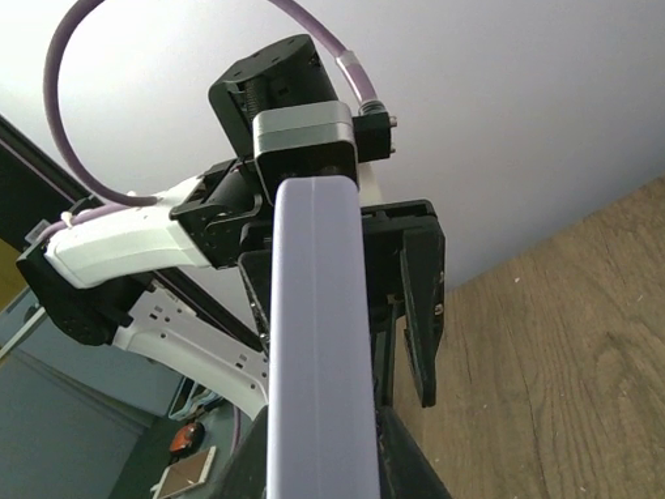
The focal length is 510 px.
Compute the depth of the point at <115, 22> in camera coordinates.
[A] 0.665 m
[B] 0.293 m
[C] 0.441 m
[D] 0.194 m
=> [A] 0.665 m
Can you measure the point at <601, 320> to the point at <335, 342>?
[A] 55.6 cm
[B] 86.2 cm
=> [A] 55.6 cm
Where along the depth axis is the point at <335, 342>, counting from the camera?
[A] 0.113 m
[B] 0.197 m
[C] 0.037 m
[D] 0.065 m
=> [D] 0.065 m
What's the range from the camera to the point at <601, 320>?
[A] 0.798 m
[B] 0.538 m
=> [B] 0.538 m
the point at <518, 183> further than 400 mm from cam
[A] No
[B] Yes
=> [B] Yes
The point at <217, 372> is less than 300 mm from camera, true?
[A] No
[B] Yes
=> [A] No
